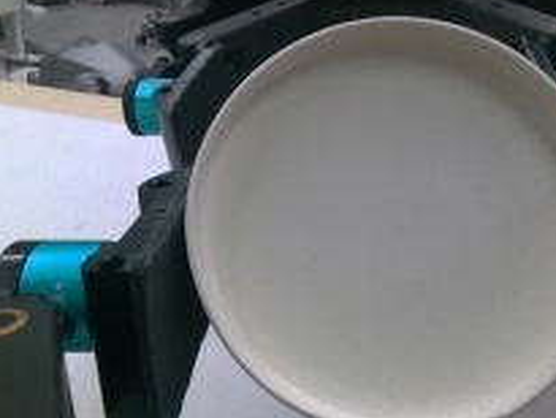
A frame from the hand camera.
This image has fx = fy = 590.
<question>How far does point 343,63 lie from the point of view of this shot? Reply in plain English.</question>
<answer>7.7 cm or so.</answer>
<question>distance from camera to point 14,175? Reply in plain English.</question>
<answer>45.1 cm.</answer>
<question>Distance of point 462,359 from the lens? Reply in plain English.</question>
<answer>That's 7.2 cm.</answer>
